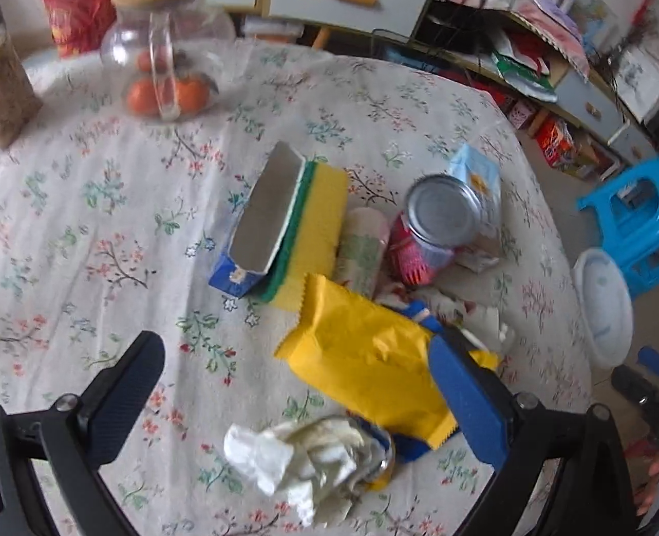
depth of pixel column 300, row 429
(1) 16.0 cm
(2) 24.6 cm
1

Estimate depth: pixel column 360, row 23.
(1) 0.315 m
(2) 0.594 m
2

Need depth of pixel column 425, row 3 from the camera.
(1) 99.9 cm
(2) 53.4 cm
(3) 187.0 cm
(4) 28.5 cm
2

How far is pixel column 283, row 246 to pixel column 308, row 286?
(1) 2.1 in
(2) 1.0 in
2

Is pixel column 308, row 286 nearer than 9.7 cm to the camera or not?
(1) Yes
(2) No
2

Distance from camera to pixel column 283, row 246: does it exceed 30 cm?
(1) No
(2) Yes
1

